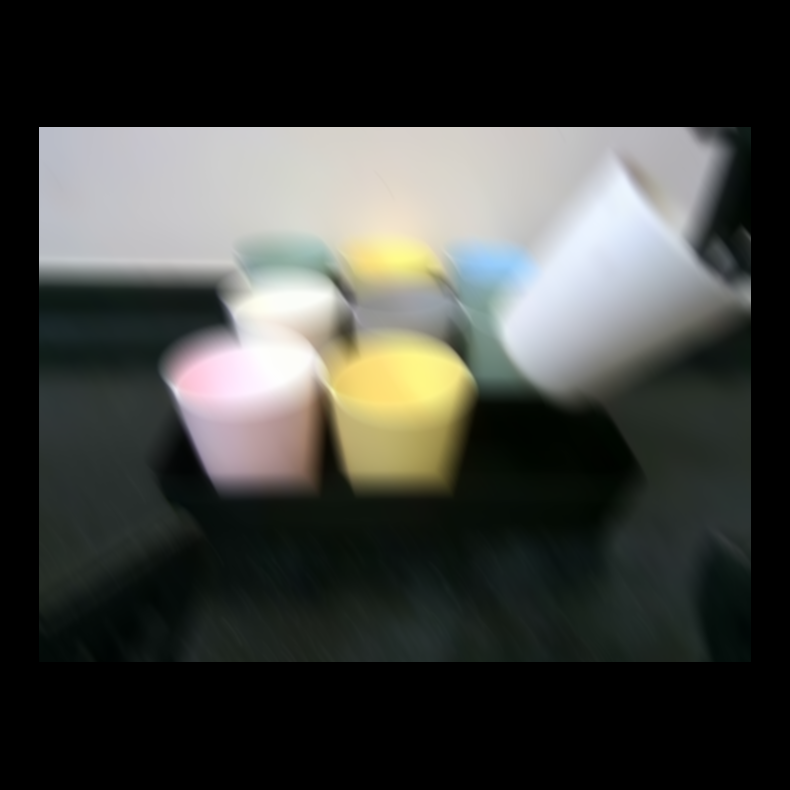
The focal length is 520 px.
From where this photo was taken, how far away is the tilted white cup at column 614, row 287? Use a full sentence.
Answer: The distance from the camera to the tilted white cup at column 614, row 287 is 0.176 m.
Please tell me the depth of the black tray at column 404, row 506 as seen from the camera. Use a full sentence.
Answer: The black tray at column 404, row 506 lies at roughly 0.272 m from the camera.
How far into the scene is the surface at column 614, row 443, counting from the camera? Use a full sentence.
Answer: The surface at column 614, row 443 sits 0.306 m from the camera.
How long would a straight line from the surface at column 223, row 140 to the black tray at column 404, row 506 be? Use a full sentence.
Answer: The actual distance between the surface at column 223, row 140 and the black tray at column 404, row 506 is close to 0.340 m.
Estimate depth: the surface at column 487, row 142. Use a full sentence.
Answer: Seen from the camera, the surface at column 487, row 142 lies at a depth of 0.430 m.
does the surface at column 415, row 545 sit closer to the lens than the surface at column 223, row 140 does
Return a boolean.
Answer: true
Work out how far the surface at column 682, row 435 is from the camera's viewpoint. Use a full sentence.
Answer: In camera coordinates, the surface at column 682, row 435 has a depth of 0.377 m.
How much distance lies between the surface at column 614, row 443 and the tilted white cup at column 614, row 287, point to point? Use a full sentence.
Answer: In the real scene, the surface at column 614, row 443 and the tilted white cup at column 614, row 287 are separated by 0.157 m, point to point.
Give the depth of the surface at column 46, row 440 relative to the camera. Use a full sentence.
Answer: Measured from the camera, the surface at column 46, row 440 is 0.363 m away.
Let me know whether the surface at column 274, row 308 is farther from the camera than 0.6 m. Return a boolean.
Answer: false
